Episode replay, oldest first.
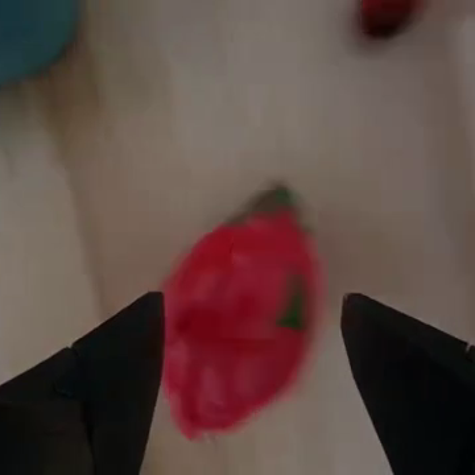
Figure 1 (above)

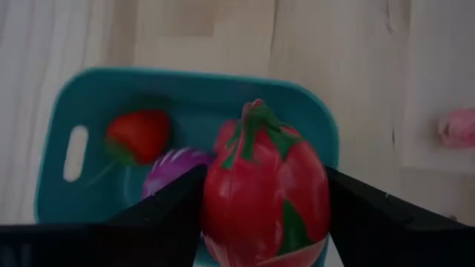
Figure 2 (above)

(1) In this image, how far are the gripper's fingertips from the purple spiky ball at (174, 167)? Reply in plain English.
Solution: It measures 54mm.
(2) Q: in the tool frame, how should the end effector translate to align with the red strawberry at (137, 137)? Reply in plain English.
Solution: Slide 73mm to the left and 4mm up.
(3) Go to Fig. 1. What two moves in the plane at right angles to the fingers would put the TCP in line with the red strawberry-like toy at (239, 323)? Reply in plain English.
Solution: 4mm to the left and 6mm down in the tool frame.
